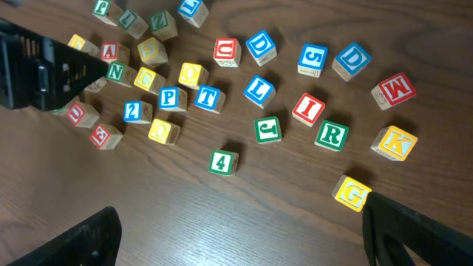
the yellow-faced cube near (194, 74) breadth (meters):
0.04
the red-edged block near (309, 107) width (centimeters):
3
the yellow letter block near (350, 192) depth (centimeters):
27
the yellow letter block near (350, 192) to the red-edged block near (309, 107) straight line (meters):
0.11
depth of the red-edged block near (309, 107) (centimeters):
29
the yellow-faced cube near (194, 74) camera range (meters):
0.34
